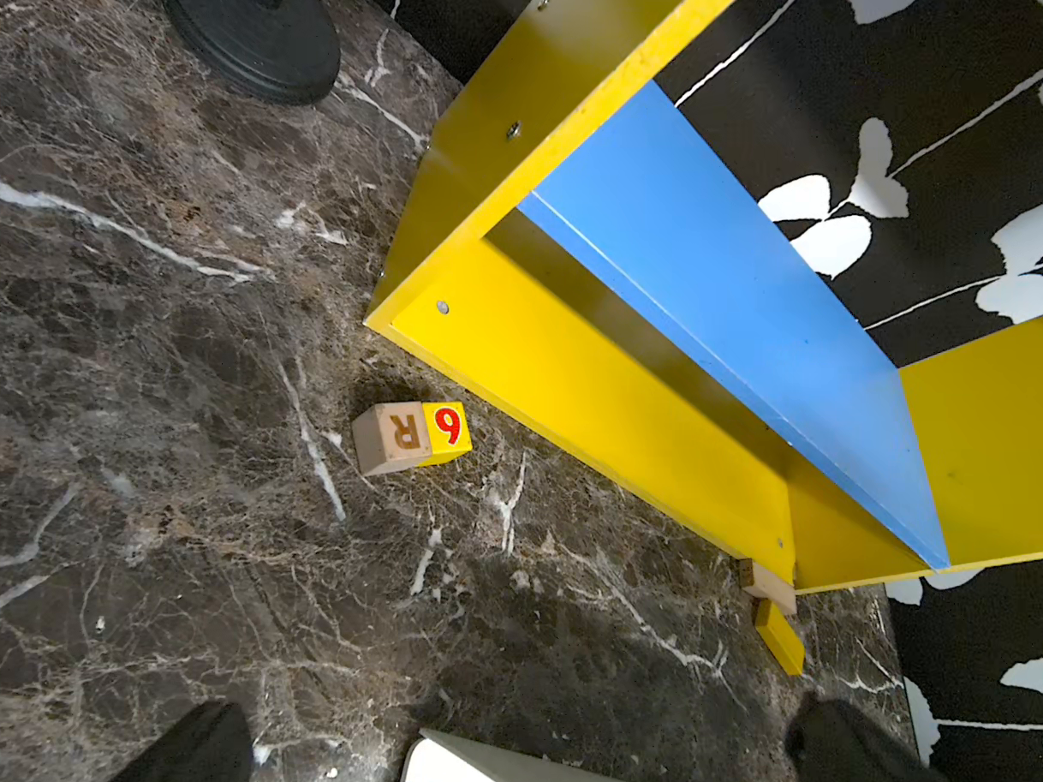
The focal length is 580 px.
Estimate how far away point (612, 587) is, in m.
0.418
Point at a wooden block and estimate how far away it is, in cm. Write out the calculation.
Position in the image: (390, 430)
Endpoints: (354, 444), (426, 430)
Size in the image = √((426 - 354)² + (444 - 430)²) = 73 px
Physical size ≈ 3.9 cm
Depth = focal length · physical size / size in the image = 580 · 3.9 / 73 = 31.0 cm
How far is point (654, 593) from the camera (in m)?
0.447
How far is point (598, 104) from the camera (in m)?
0.217
